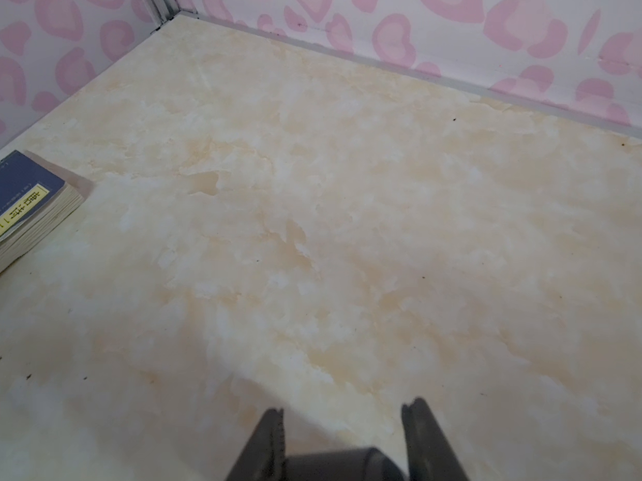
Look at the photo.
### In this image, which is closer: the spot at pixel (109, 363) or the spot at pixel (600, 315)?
The spot at pixel (600, 315) is closer.

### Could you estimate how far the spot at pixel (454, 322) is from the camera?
I'd say 24.3 cm.

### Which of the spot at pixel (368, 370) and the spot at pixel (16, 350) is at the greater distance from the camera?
The spot at pixel (16, 350) lies farther out.

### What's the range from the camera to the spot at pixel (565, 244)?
Maybe 25.8 cm.

